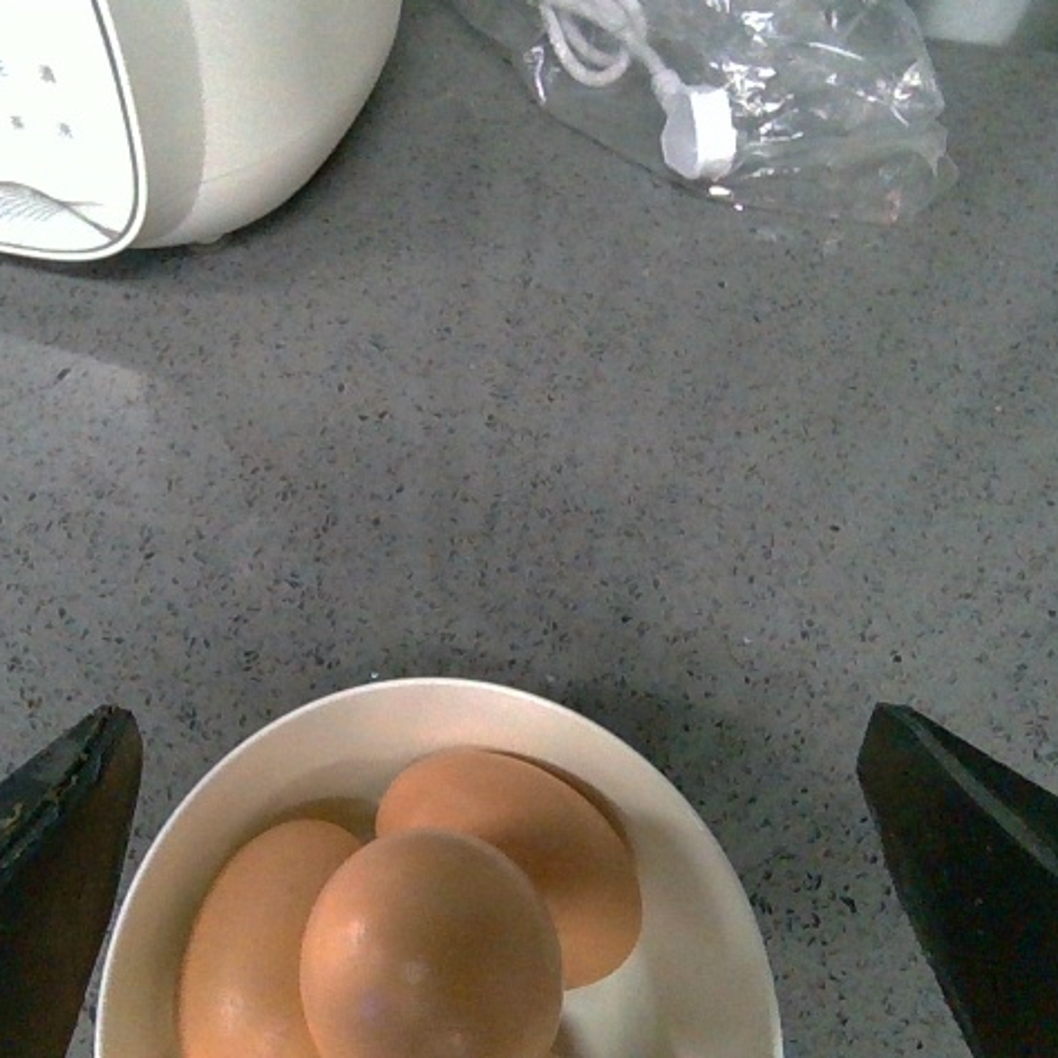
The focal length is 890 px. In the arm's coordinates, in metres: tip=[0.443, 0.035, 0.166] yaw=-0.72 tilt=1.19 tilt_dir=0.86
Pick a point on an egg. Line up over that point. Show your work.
Egg: pixel (430, 949)
Going straight down, the gripper lands at: (466, 851)
Offset right in the picture ≈ -0.005 m
Offset up in the picture ≈ -0.014 m
Picture right, in the arm's axes = (cos(yaw), sin(yaw)) = (cos(-0.72), sin(-0.72)) = (0.752, -0.659)
Picture up, in the arm's axes = (-sin(yaw), cos(yaw)) = (0.659, 0.752)
Move = offset right · picture right + offset up · picture up = -0.005 · (0.752, -0.659) + (-0.014) · (0.659, 0.752) = (-0.013, -0.007) m
Goal = tip + move = (0.443, 0.035) + (-0.013, -0.007) = (0.430, 0.028) m
Distance to move = √((-0.013)² + (-0.007)²) = 0.015 m
Already lined up (within 0.02 m)? 0.015 < 0.02, so yes
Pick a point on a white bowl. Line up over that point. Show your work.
White bowl: pixel (676, 835)
Going straight down, the gripper lands at: (466, 851)
Offset right in the picture ≈ 0.041 m
Offset up in the picture ≈ 0.015 m
Picture right, in the arm's axes = (cos(yaw), sin(yaw)) = (cos(-0.72), sin(-0.72)) = (0.752, -0.659)
Picture up, in the arm's axes = (-sin(yaw), cos(yaw)) = (0.659, 0.752)
Move = offset right · picture right + offset up · picture up = 0.041 · (0.752, -0.659) + 0.015 · (0.659, 0.752) = (0.041, -0.016) m
Goal = tip + move = (0.443, 0.035) + (0.041, -0.016) = (0.484, 0.019) m
Distance to move = √(0.041² + (-0.016)²) = 0.044 m
Already lined up (within 0.02 m)? 0.044 ≥ 0.02, so no
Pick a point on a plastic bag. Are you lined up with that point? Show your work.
Plastic bag: pixel (721, 86)
Going straight down, the gripper lands at: (466, 851)
Offset right in the picture ≈ 0.107 m
Offset up in the picture ≈ 0.298 m
Picture right, in the arm's axes = (cos(yaw), sin(yaw)) = (cos(-0.72), sin(-0.72)) = (0.752, -0.659)
Picture up, in the arm's axes = (-sin(yaw), cos(yaw)) = (0.659, 0.752)
Move = offset right · picture right + offset up · picture up = 0.107 · (0.752, -0.659) + 0.298 · (0.659, 0.752) = (0.277, 0.154) m
Goal = tip + move = (0.443, 0.035) + (0.277, 0.154) = (0.720, 0.189) m
Distance to move = √(0.277² + 0.154²) = 0.317 m
Lined up (within 0.02 m)? 0.317 ≥ 0.02, so no
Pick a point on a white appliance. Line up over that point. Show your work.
White appliance: pixel (30, 99)
Going straight down, the gripper lands at: (466, 851)
Offset right in the picture ≈ -0.116 m
Offset up in the picture ≈ 0.203 m
Picture right, in the arm's axes = (cos(yaw), sin(yaw)) = (cos(-0.72), sin(-0.72)) = (0.752, -0.659)
Picture up, in the arm's axes = (-sin(yaw), cos(yaw)) = (0.659, 0.752)
Move = offset right · picture right + offset up · picture up = -0.116 · (0.752, -0.659) + 0.203 · (0.659, 0.752) = (0.047, 0.229) m
Goal = tip + move = (0.443, 0.035) + (0.047, 0.229) = (0.490, 0.264) m
Distance to move = √(0.047² + 0.229²) = 0.234 m
Already lined up (within 0.02 m)? 0.234 ≥ 0.02, so no
